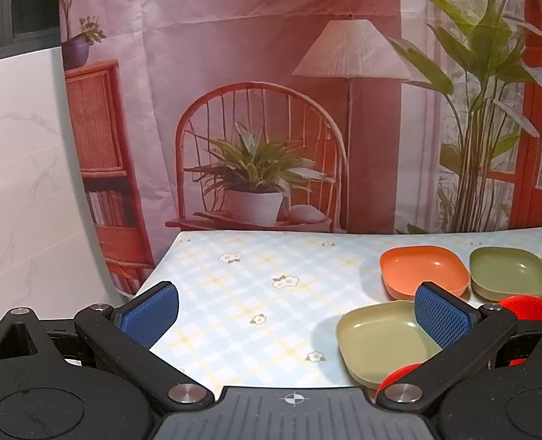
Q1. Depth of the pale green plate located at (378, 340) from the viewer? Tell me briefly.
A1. Around 44.7 cm.

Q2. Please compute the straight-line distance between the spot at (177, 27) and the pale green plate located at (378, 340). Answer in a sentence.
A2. They're about 70.2 cm apart.

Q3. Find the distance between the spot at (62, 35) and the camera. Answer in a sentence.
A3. Its depth is about 74.1 cm.

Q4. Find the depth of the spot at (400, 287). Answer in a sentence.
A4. The camera is 54.3 cm from the spot at (400, 287).

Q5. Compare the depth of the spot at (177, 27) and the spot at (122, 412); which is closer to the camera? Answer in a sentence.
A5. The spot at (122, 412) is closer.

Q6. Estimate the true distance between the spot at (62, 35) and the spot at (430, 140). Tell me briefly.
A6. About 92.7 cm.

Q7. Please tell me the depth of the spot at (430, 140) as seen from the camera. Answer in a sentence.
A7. The spot at (430, 140) sits about 67.3 cm away.

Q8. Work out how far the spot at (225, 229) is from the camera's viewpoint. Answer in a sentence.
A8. Its depth is about 85.0 cm.

